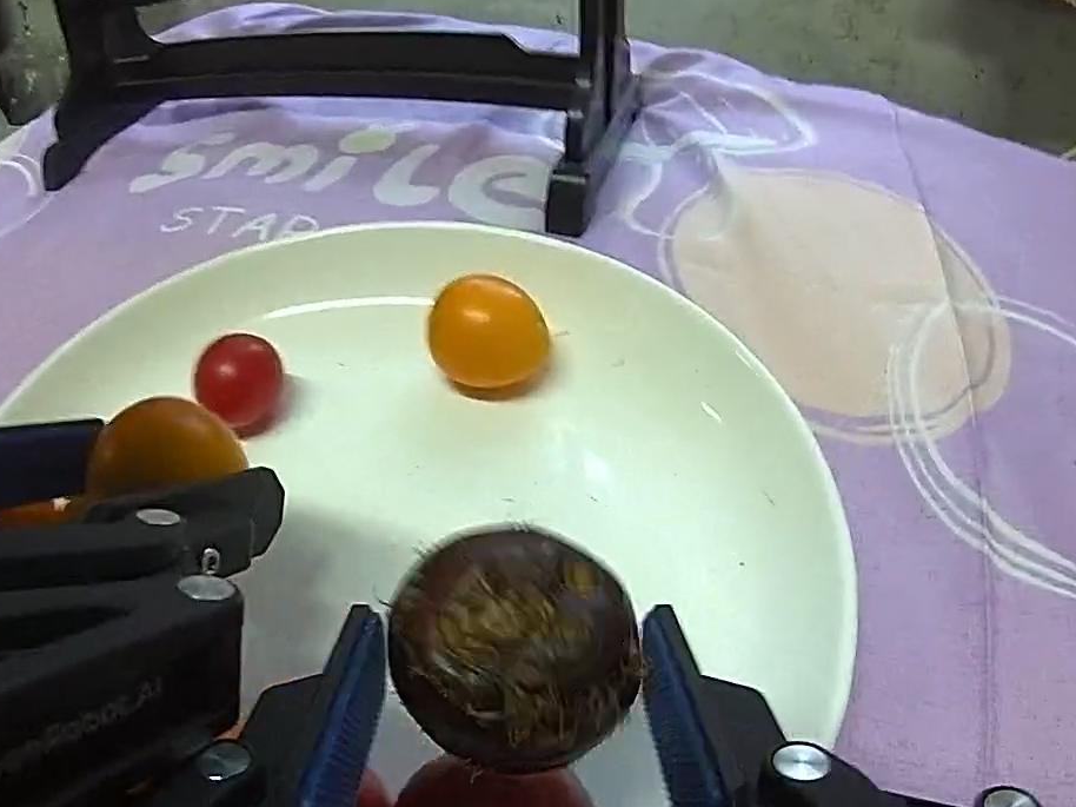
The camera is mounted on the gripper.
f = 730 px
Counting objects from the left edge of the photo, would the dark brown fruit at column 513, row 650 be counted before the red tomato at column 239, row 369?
no

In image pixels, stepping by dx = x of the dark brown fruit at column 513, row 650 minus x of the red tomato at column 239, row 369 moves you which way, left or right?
right

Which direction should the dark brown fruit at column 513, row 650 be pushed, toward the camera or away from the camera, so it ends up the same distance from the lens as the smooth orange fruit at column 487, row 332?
away from the camera

